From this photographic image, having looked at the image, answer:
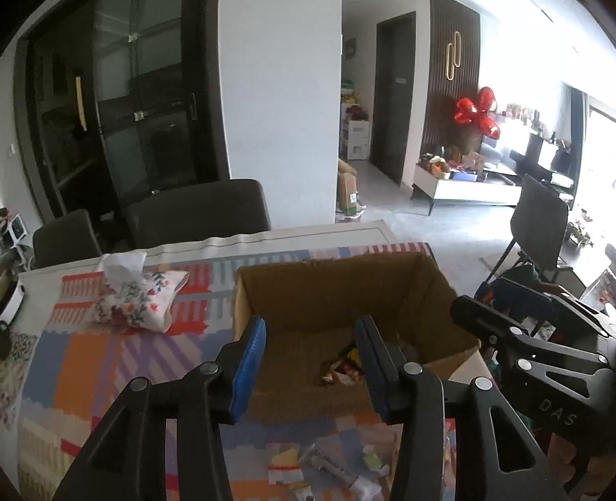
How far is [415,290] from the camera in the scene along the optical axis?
0.316m

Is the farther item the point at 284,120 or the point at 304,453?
the point at 284,120

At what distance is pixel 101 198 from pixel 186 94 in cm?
151.8

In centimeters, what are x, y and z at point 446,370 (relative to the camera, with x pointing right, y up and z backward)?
(13.6, -11.7, -19.4)

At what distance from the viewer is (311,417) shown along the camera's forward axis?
235 mm

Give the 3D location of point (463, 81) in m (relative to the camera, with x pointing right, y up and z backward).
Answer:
(1.486, 1.650, -1.620)

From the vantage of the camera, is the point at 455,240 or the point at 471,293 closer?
the point at 471,293

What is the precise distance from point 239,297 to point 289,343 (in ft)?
0.475

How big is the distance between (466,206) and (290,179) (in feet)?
6.927

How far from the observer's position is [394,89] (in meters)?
2.450

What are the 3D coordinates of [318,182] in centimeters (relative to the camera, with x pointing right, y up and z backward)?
(6.0, 38.5, -137.5)

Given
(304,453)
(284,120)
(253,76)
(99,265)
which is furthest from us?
(284,120)

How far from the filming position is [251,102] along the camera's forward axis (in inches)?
40.24

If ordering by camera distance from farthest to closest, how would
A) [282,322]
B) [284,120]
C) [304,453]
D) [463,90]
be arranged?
1. [463,90]
2. [284,120]
3. [282,322]
4. [304,453]

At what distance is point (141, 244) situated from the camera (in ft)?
1.884

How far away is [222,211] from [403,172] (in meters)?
2.449

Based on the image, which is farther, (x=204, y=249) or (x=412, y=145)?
(x=412, y=145)

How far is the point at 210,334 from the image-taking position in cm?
36.6

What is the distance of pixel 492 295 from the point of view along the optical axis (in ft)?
1.539

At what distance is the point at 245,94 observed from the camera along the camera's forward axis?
99.2 cm

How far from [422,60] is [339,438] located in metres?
2.674

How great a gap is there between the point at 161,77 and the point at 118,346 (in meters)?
1.301

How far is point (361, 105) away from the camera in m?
3.169
